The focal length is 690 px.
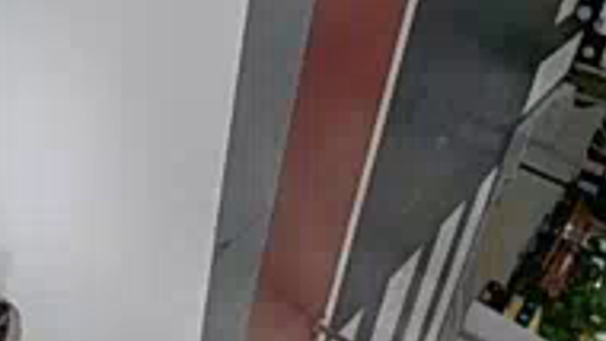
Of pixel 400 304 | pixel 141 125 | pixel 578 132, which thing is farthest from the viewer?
pixel 578 132

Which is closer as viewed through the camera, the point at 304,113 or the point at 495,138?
the point at 304,113

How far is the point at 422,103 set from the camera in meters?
3.747

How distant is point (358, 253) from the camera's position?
12.798ft

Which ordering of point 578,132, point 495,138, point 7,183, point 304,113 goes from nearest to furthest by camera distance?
point 7,183
point 304,113
point 495,138
point 578,132

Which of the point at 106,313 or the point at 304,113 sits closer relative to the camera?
the point at 106,313

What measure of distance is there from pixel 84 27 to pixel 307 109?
2.208 meters

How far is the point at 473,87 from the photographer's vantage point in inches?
179.25

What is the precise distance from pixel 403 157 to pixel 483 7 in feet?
3.336

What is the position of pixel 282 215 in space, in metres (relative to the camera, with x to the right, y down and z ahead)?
(-0.084, 0.174, 2.778)

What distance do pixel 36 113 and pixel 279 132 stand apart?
2.075m

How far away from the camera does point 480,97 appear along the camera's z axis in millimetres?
4835

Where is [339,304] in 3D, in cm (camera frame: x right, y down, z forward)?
(20.5, 75.3, 398.9)

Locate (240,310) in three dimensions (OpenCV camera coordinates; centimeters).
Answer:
(-25.2, 56.2, 282.9)

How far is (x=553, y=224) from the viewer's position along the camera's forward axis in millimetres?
10899

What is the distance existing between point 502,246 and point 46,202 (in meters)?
8.346

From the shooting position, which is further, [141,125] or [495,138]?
[495,138]

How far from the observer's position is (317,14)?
2.322m

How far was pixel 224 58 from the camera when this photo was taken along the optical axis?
51.2 centimetres

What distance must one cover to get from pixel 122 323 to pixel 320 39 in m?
1.972

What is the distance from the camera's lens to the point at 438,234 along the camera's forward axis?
17.954 feet

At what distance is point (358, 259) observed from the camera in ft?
12.925

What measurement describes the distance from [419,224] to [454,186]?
591 millimetres
